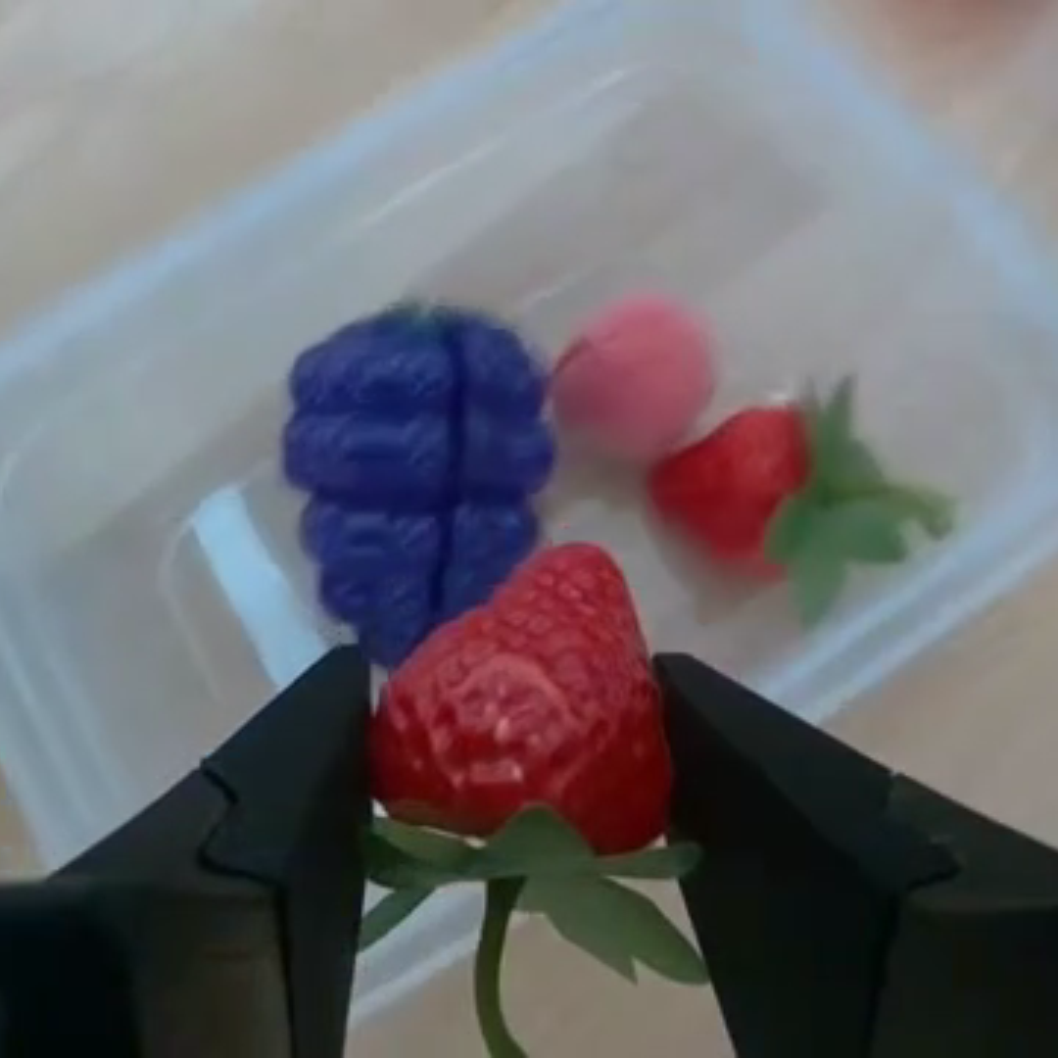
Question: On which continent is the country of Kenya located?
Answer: Africa.

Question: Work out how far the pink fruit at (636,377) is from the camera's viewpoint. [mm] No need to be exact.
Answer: 175 millimetres

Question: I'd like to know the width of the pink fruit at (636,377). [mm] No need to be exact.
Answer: 28 millimetres

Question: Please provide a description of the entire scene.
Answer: A dark gripper holds a red strawberry with green leaves and a curved stem above a translucent plastic container. Inside the container are a purple, bumpy object resembling a bunch of grapes, a round pink object, and another red strawberry with green leaves. The container rests on a light tan surface.

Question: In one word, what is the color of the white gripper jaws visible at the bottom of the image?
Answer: Black.

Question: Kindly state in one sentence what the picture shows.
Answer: The picture shows a gripper holding a strawberry over a clear plastic container that holds several fruit-like objects.

